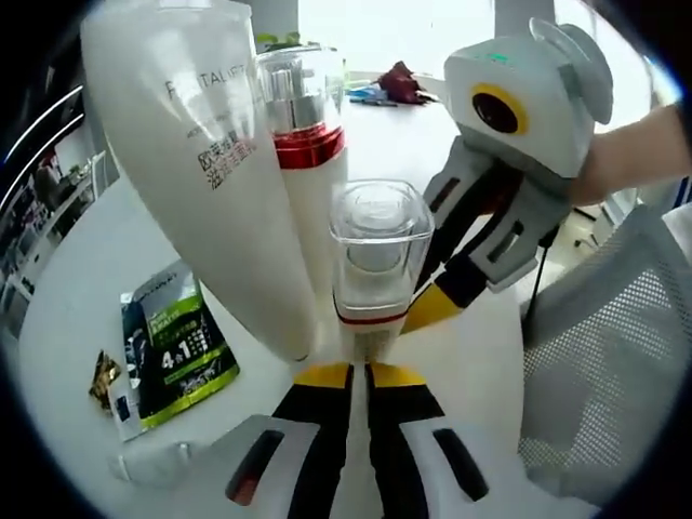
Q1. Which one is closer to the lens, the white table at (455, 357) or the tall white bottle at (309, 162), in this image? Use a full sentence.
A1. From the camera's viewpoint, the closer of the white table at (455, 357) and the tall white bottle at (309, 162) is the tall white bottle.

